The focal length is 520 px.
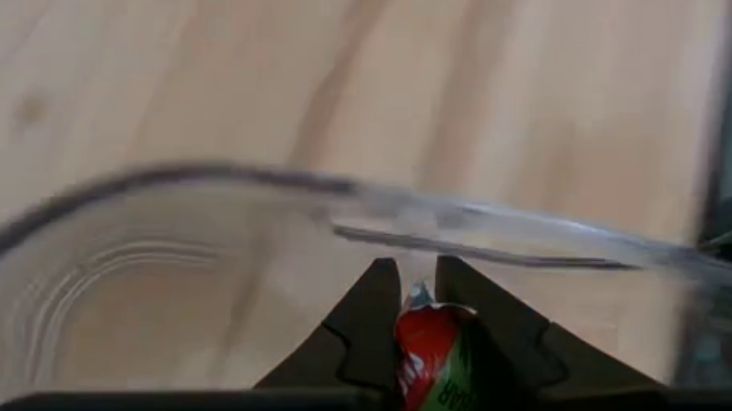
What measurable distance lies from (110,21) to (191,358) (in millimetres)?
104

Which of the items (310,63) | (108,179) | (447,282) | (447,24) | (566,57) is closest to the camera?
(447,282)

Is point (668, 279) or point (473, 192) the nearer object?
point (473, 192)

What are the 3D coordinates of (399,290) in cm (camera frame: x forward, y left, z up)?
(8.9, -0.6, -1.4)

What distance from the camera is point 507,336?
2.79 inches

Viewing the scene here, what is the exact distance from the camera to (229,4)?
0.168 metres

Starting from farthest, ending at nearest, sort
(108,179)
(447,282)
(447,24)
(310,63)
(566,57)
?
(566,57), (447,24), (310,63), (108,179), (447,282)

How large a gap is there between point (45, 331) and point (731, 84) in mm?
379

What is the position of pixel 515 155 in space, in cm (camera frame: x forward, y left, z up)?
(22.8, -6.5, 2.2)

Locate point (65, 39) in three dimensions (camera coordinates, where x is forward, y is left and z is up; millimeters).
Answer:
(145, 86, 47)

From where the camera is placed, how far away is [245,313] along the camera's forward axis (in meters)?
0.169

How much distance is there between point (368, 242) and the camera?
0.628 feet

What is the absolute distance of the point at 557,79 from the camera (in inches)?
9.56

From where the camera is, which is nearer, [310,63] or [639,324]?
[310,63]

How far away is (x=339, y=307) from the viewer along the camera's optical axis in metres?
0.082

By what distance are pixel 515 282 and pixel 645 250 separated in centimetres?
9.4

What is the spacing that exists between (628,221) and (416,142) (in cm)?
13.4

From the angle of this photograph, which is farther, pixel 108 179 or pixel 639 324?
pixel 639 324

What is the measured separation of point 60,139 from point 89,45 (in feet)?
0.093

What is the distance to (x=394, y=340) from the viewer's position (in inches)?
2.88

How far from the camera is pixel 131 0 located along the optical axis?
0.154 metres

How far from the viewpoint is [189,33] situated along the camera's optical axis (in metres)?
0.162

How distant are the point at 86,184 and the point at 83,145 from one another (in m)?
0.011
